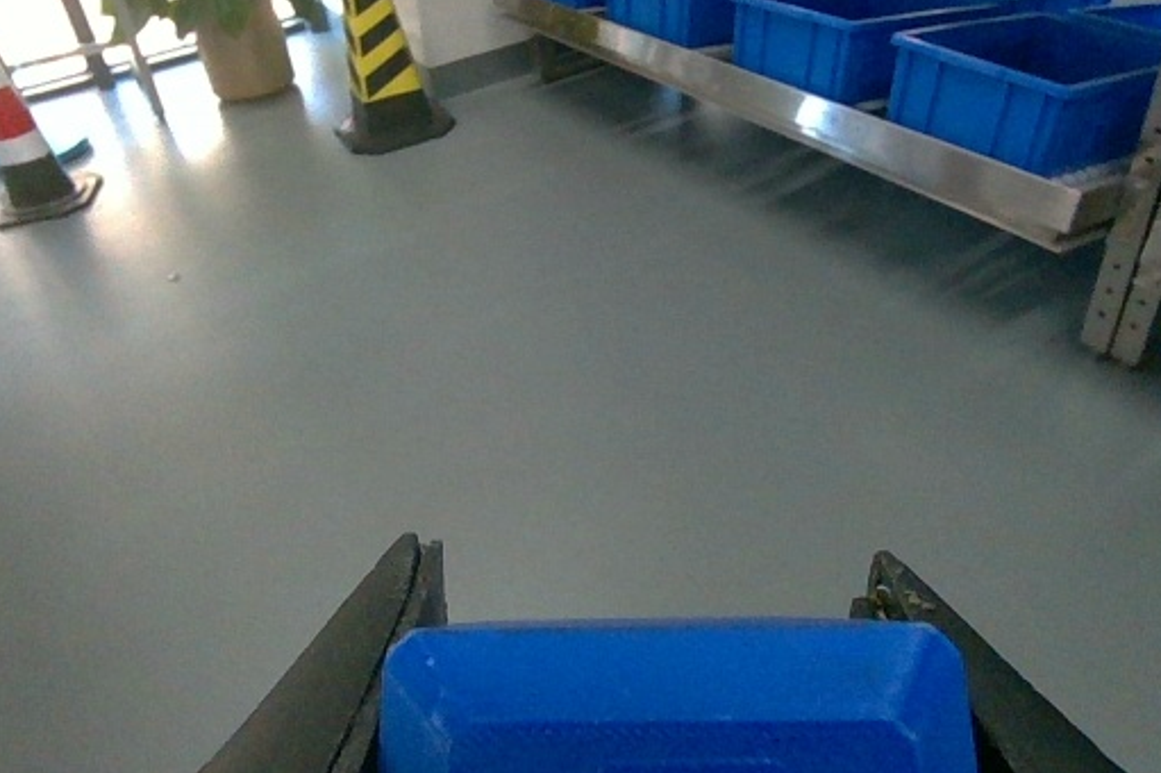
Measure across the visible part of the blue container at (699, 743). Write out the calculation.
True size ≈ 4.1 cm
Opposite edges: (380, 743), (971, 743)
Apparent size = 971 - 380 = 591 px
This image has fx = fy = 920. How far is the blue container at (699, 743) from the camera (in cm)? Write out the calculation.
Distance = focal length * true size / apparent size = 920 * 4.1 / 591 = 6.4 cm
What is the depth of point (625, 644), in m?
0.070
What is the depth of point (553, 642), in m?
0.071
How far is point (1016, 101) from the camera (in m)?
1.527
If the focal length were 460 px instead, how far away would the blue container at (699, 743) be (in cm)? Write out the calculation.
Distance = focal length * true size / apparent size = 460 * 4.1 / 591 = 3.2 cm
